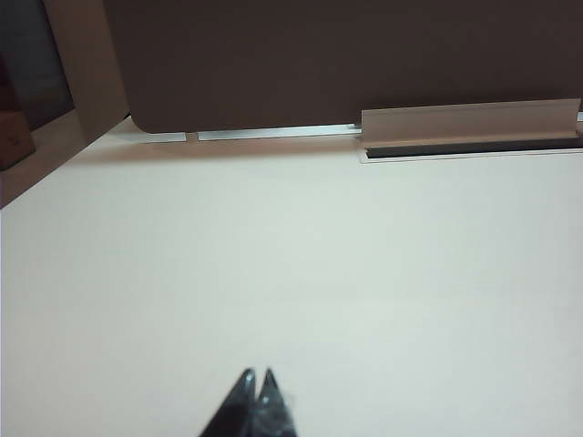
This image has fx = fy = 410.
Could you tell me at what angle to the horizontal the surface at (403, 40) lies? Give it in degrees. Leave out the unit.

87

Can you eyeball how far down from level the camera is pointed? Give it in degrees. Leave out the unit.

28

